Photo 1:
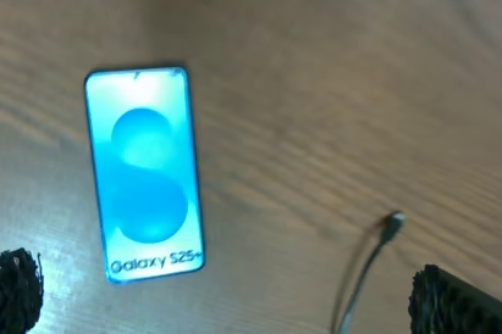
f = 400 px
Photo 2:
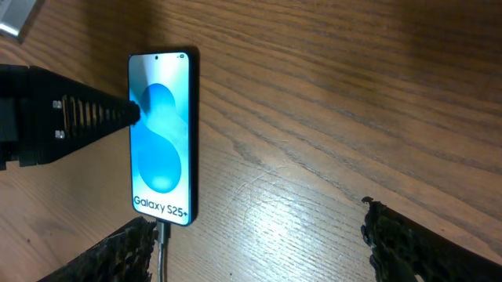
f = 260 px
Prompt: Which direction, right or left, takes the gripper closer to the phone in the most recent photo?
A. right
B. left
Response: B

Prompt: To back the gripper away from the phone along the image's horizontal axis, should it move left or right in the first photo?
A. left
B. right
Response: B

